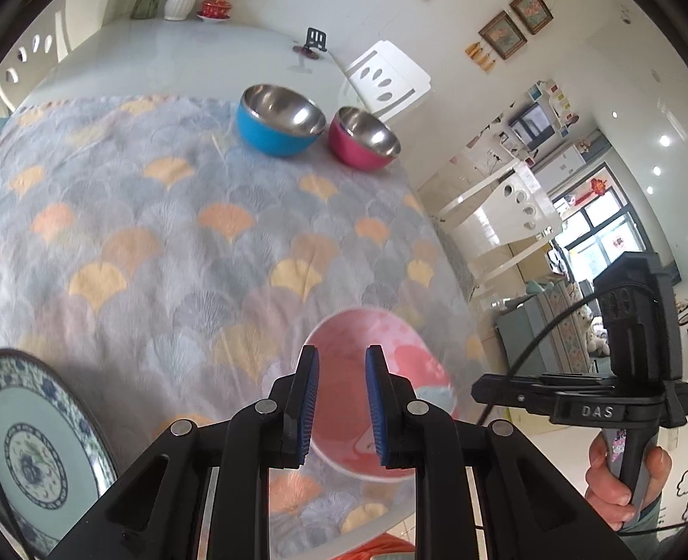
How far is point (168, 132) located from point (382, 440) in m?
0.380

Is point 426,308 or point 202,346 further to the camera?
point 426,308

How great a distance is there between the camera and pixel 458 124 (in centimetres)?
133.5

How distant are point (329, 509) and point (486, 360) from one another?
1.061ft

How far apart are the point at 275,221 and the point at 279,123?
0.164 m

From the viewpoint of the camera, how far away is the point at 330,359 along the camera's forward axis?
0.240 m

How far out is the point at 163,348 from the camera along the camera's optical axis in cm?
18.2

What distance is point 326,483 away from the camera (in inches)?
7.81

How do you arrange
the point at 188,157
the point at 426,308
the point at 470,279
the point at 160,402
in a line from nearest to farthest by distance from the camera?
the point at 160,402 < the point at 188,157 < the point at 426,308 < the point at 470,279

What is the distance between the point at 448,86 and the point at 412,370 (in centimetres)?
140.8

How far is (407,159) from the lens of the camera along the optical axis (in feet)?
5.145

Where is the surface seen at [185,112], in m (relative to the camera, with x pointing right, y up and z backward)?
(-0.218, 0.232, -0.291)

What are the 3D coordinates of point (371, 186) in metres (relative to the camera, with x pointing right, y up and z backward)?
(0.043, 0.149, -0.427)

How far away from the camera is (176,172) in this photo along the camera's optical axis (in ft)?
0.825

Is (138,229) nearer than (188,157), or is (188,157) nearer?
(138,229)

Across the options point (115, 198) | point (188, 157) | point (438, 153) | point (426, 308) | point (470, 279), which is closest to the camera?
point (115, 198)

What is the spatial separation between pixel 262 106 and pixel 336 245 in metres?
0.224

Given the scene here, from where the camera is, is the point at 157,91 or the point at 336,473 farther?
the point at 157,91

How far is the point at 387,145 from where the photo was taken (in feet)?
1.397

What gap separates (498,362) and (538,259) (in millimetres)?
1652

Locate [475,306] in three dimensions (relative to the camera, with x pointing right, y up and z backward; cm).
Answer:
(100.3, -20.3, -196.7)

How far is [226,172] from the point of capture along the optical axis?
0.290 meters

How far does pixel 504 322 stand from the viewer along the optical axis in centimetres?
186.6
